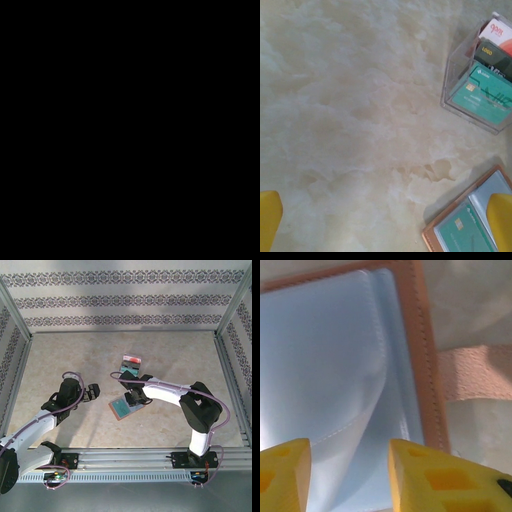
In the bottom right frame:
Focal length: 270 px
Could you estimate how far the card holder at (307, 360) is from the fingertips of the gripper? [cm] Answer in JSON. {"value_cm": 3.5}
